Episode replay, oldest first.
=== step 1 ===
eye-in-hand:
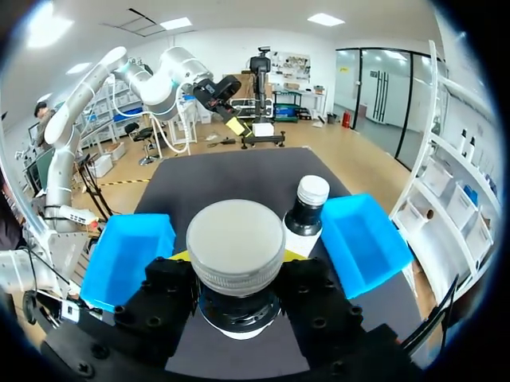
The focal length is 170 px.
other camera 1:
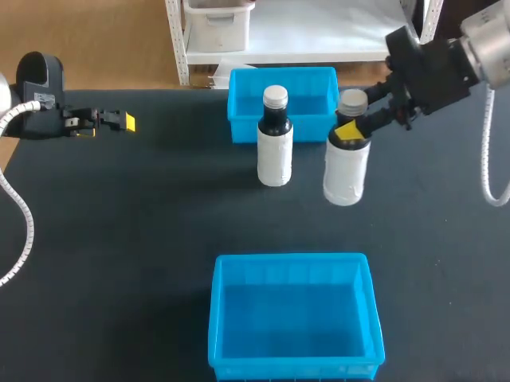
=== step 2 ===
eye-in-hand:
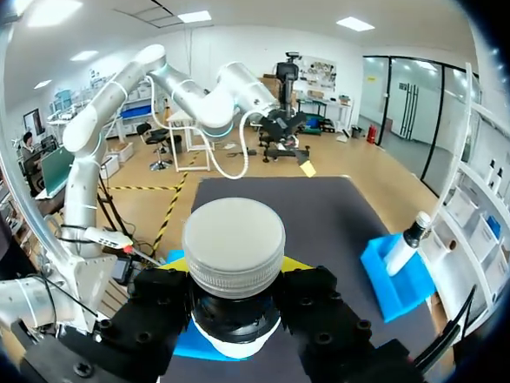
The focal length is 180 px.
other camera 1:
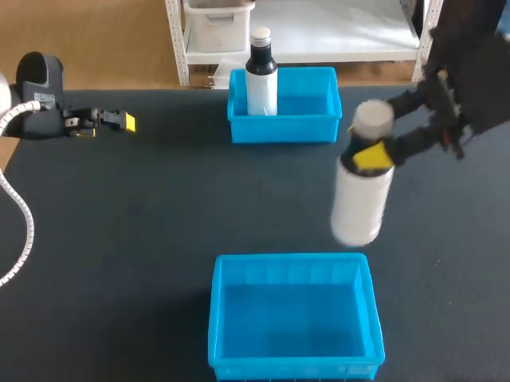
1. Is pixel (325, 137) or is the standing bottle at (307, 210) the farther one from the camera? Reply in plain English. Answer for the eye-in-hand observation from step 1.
Pixel (325, 137) is deeper.
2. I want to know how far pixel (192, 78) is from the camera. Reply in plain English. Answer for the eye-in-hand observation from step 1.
I'd estimate 0.362m.
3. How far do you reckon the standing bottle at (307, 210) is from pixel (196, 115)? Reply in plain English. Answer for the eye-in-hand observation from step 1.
About 4.126m, straight-line.
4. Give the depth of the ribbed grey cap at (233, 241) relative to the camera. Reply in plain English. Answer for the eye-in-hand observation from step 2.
It's 0.073m away.
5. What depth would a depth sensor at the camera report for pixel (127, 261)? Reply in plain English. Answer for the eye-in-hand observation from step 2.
Estimated at 0.757m.
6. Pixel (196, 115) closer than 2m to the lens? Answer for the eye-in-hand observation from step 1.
no
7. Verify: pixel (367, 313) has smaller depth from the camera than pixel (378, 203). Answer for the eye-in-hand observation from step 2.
yes
